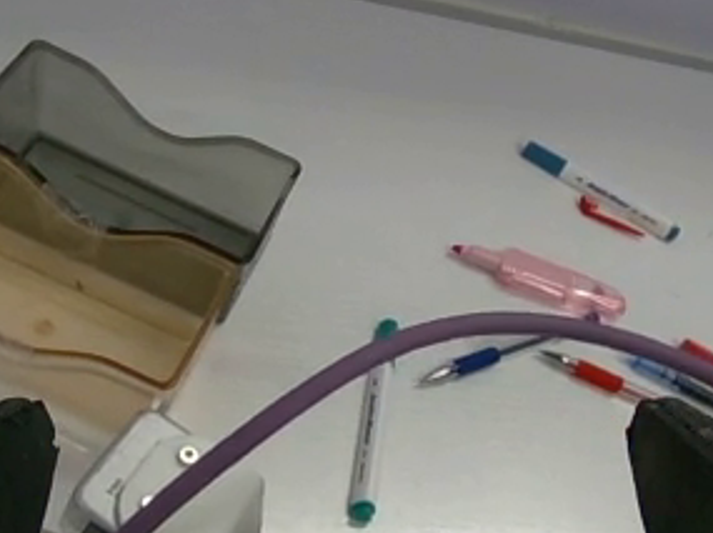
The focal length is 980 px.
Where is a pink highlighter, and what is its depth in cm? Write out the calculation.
Location: (524, 271)
Endpoints: (455, 246), (622, 312)
Span in the image = sqrt((622 - 455)**2 + (312 - 246)**2) = 180 px
Real span ~ 11.5 cm
Distance from the camera = focal length * real span / span in the image = 980 * 11.5 / 180 = 62.6 cm
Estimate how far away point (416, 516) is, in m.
0.499
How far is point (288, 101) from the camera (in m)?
0.641
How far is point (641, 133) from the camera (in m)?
0.737
